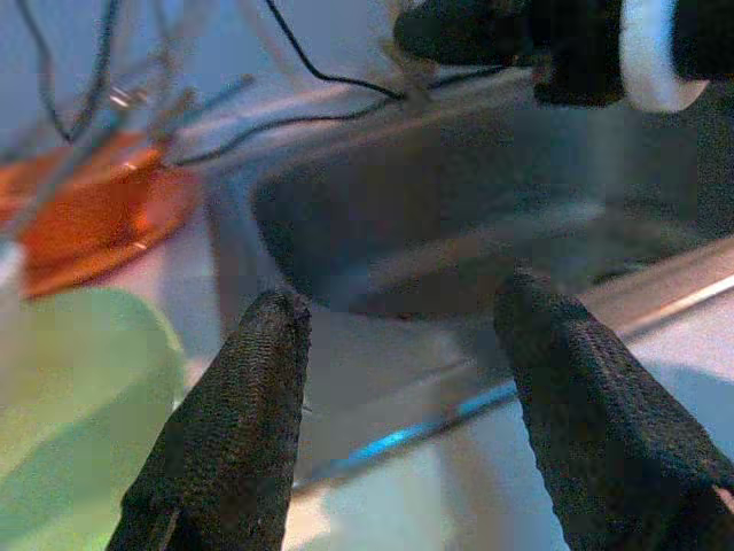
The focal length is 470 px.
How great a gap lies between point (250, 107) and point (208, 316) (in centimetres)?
36.1

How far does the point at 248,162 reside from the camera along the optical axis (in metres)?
0.468

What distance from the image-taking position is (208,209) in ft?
1.232

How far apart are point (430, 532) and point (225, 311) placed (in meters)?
0.154

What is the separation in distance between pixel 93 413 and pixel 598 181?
55.8 centimetres

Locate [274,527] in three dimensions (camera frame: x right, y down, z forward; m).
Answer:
(-0.015, 0.039, 0.073)

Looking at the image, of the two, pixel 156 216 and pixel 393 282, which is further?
pixel 393 282

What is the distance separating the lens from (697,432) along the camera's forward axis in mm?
59

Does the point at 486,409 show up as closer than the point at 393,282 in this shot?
Yes

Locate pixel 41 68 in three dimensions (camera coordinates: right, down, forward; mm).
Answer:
(-302, -198, 427)

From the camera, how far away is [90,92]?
1.455 ft

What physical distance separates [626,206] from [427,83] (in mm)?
274

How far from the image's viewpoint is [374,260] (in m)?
0.526

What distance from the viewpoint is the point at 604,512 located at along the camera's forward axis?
0.205ft

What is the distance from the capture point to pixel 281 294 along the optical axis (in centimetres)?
9.5

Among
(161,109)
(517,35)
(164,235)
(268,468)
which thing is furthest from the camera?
(161,109)

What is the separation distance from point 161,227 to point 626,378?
0.339 meters

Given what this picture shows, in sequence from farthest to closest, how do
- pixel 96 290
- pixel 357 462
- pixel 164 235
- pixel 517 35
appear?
pixel 164 235
pixel 96 290
pixel 517 35
pixel 357 462

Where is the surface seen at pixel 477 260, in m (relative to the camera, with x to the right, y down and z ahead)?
(0.129, -0.024, 0.542)

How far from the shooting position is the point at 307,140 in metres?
0.501

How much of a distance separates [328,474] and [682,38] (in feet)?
0.510

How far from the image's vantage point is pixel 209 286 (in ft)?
0.861

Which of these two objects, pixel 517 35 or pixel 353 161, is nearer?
pixel 517 35
